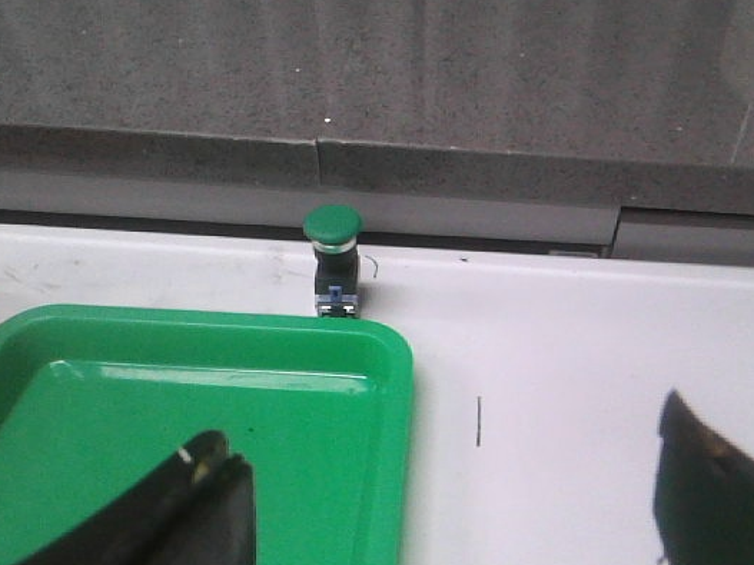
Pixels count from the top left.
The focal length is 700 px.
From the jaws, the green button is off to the left as seen in the photo.
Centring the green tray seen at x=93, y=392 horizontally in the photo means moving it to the right.
